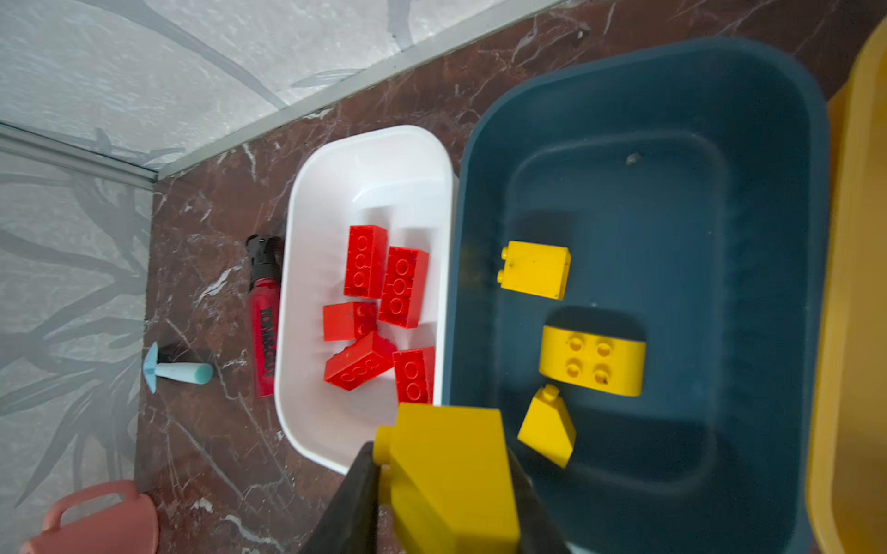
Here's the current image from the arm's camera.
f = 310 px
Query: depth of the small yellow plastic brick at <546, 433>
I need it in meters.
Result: about 0.198 meters
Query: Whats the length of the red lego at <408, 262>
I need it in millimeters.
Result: about 64 millimeters
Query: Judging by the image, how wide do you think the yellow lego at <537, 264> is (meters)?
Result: about 0.041 meters
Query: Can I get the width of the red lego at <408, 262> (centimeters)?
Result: about 3.7 centimeters
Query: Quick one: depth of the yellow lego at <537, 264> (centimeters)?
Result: about 20.9 centimeters
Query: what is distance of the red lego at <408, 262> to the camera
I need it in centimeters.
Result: about 27.1 centimeters
